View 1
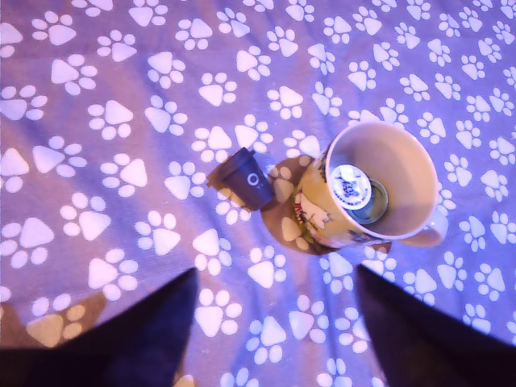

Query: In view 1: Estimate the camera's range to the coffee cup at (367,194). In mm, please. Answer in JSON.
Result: {"result_mm": 271}
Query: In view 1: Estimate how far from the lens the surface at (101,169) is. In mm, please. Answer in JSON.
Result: {"result_mm": 264}
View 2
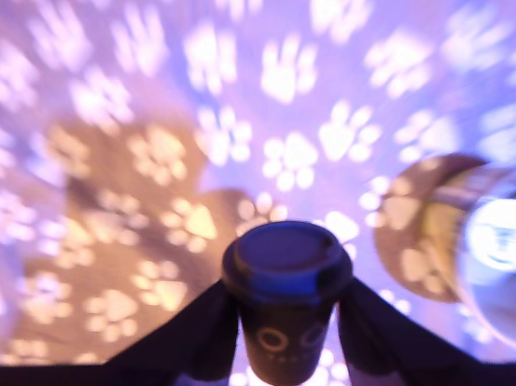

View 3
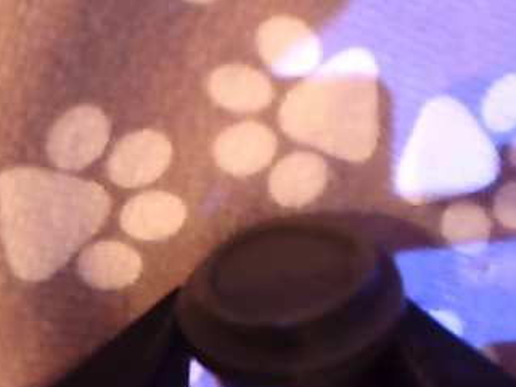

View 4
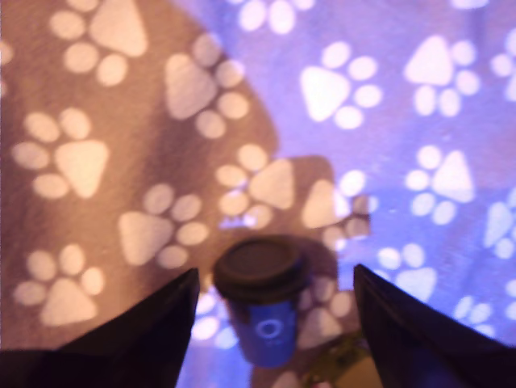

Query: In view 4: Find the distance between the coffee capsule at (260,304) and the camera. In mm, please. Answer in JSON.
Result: {"result_mm": 120}
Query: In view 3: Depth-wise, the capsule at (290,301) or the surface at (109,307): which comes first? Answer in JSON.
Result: {"result": "capsule at (290,301)"}
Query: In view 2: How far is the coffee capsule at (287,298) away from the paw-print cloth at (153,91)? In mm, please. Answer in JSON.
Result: {"result_mm": 186}
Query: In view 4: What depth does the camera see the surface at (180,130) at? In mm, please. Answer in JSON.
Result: {"result_mm": 136}
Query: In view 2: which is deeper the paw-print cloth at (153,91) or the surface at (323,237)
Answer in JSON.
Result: {"result": "paw-print cloth at (153,91)"}
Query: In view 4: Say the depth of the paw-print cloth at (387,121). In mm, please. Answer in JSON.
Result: {"result_mm": 150}
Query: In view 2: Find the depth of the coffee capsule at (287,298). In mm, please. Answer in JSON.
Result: {"result_mm": 96}
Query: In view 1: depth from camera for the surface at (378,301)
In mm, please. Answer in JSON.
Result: {"result_mm": 103}
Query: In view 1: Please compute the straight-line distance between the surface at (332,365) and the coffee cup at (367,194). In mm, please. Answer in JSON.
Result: {"result_mm": 128}
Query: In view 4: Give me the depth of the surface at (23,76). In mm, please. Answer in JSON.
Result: {"result_mm": 125}
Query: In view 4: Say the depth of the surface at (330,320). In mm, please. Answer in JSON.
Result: {"result_mm": 160}
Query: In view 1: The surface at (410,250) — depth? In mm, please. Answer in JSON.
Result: {"result_mm": 316}
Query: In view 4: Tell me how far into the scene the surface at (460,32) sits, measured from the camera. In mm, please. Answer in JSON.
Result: {"result_mm": 149}
